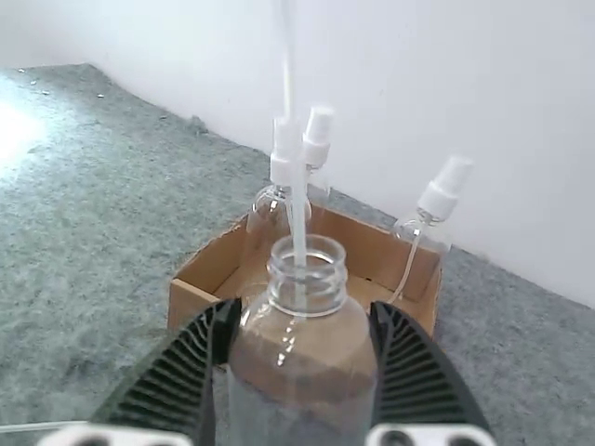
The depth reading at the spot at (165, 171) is 44.2 centimeters.
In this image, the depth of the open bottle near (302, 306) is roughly 12.0 centimeters.
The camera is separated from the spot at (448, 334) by 33.3 centimeters.
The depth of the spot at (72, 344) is 25.6 centimeters.
